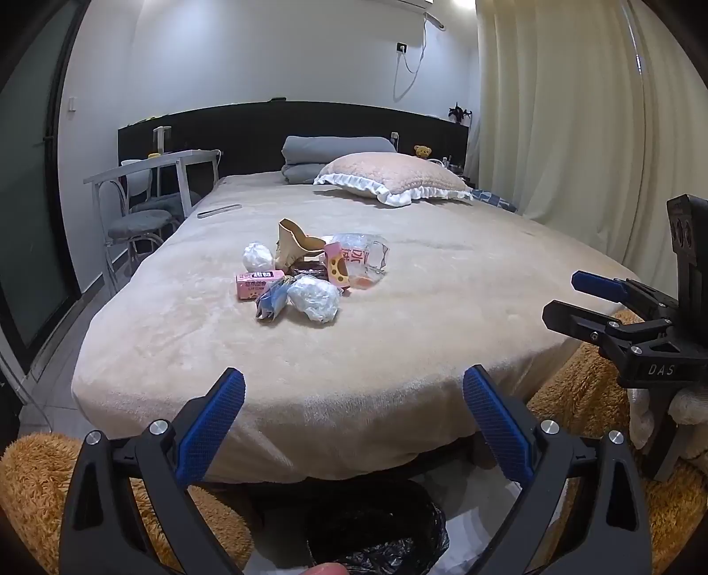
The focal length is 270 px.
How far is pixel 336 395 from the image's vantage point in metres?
0.236

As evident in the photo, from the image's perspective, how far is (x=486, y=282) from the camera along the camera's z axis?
0.434m

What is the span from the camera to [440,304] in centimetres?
36.9

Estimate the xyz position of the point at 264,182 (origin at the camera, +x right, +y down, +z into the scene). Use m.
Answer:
(-0.530, -0.658, 1.429)

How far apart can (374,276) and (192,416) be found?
36.0cm

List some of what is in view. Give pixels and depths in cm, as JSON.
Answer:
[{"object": "bed", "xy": [398, 354], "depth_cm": 28.1}]

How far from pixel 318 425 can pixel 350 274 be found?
9.55 inches

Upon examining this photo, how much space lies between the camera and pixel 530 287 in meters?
0.438

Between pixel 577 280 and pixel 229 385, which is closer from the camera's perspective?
pixel 229 385

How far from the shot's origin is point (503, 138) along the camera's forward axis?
1.623 m

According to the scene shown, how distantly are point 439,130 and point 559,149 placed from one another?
1.259 metres

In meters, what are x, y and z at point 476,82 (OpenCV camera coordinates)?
(1.132, -1.998, 1.786)

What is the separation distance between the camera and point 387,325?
317mm

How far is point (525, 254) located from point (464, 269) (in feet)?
0.859

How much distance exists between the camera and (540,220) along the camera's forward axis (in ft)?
4.206

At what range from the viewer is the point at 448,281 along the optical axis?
16.70 inches

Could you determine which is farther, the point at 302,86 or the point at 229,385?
the point at 302,86

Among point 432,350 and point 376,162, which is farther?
point 376,162
